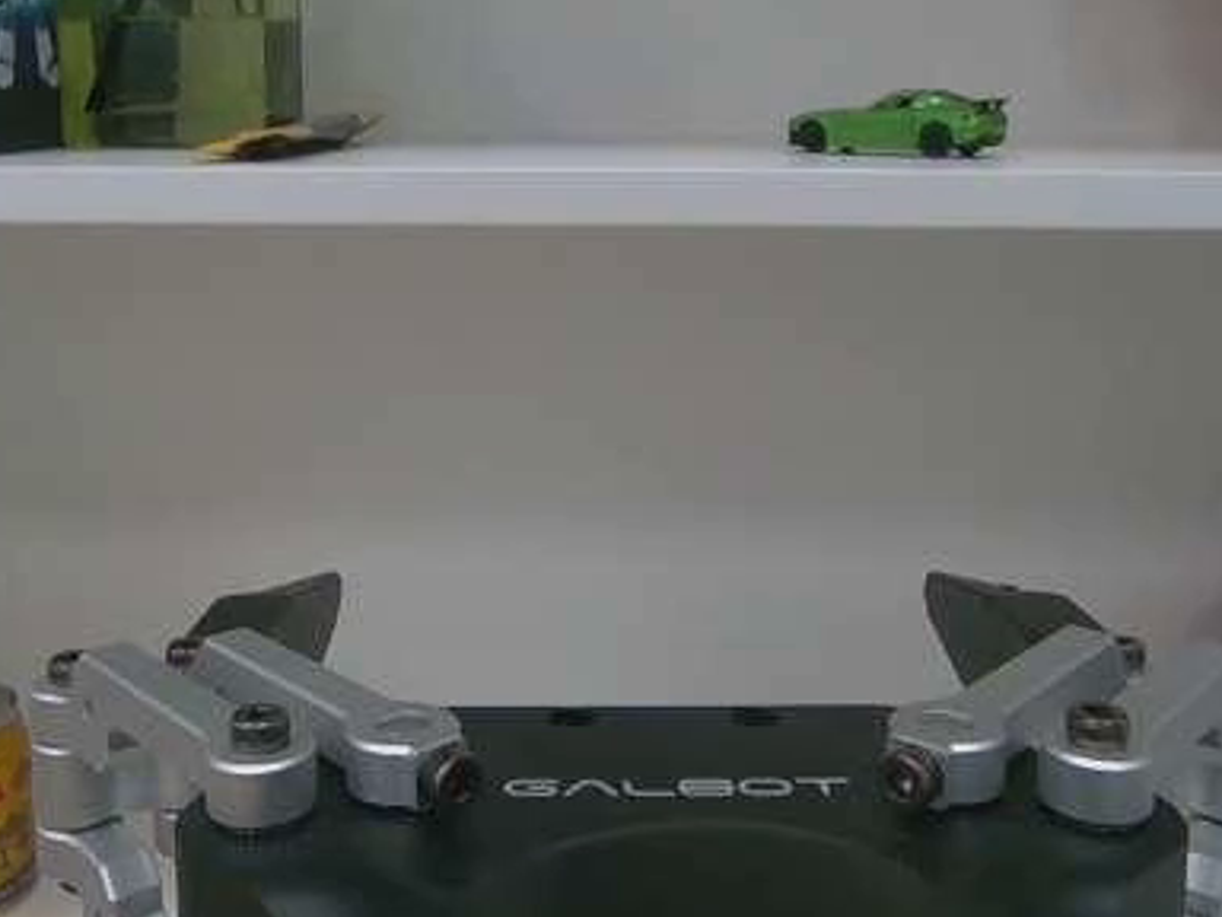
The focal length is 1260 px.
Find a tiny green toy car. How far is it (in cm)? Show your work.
Pixel: (937, 125)
Edges: (793, 124), (1007, 124)
Apparent span = 1007 − 793 = 214 px
Actual span ≈ 7.9 cm
Distance = focal length × actual span / apparent span = 1260 × 7.9 / 214 = 46.5 cm
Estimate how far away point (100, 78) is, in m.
0.510
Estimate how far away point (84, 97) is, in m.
0.511
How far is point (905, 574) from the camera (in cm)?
66.9
